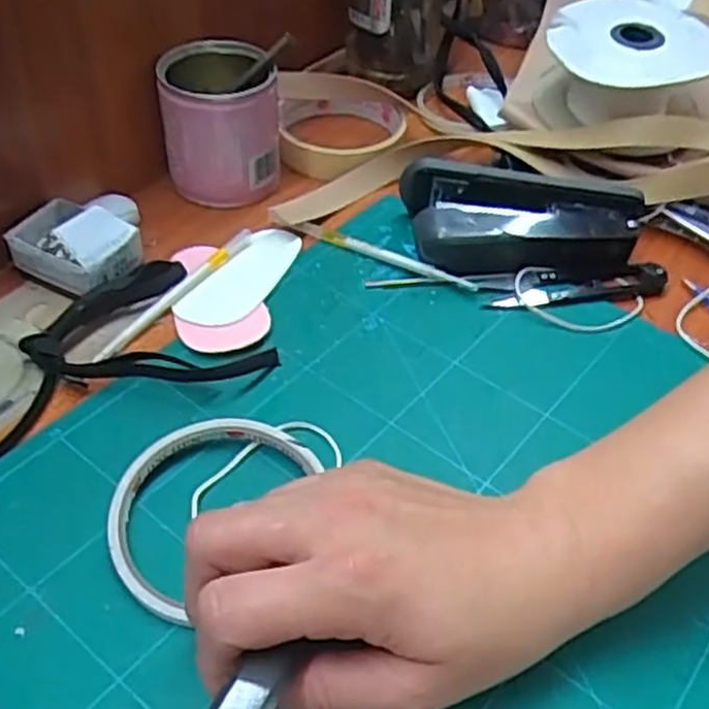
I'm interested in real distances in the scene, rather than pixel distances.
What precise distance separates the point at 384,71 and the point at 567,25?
0.131 meters

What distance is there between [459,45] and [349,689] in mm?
487

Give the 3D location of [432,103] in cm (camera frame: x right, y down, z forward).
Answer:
(5.4, -17.2, 55.3)

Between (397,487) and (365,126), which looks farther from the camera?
(365,126)

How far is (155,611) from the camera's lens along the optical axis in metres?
0.289

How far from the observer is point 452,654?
243 millimetres

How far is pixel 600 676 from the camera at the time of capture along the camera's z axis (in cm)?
28.1

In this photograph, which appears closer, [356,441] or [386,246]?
[356,441]

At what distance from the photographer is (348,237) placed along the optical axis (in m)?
0.440

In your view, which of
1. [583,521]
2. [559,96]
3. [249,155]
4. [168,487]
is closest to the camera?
[583,521]

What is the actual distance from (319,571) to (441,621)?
1.56 inches

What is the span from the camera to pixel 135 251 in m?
0.418

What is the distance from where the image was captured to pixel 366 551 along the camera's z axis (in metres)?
0.245

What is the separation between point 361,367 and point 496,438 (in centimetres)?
7.2

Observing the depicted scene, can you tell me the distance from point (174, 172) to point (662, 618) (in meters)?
0.345

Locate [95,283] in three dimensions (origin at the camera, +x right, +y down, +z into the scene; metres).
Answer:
(-0.127, -0.035, 0.395)

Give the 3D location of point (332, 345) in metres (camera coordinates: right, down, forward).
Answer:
(-0.010, -0.005, 0.391)

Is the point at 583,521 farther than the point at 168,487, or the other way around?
the point at 168,487

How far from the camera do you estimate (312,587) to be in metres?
0.238

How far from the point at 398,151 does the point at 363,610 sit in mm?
317

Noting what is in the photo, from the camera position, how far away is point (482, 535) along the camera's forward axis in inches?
10.42

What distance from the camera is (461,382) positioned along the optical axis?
0.378 m

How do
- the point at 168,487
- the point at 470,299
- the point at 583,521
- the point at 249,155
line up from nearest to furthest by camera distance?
1. the point at 583,521
2. the point at 168,487
3. the point at 470,299
4. the point at 249,155
